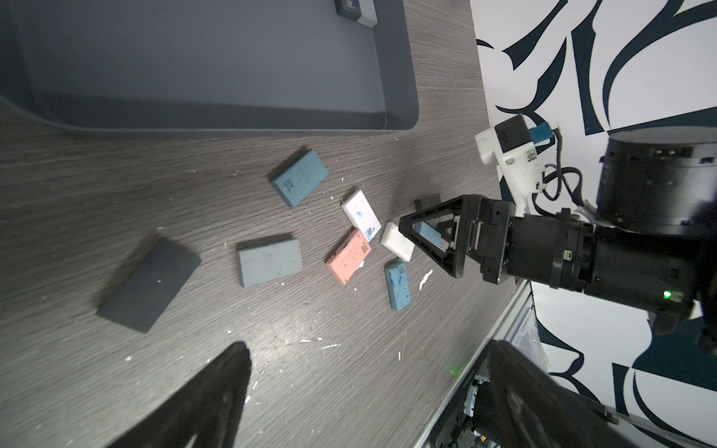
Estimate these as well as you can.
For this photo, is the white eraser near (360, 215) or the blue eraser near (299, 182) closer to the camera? The blue eraser.
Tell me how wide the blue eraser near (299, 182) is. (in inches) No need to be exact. Approx. 1 inch.
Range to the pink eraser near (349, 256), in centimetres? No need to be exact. Approx. 24 centimetres.
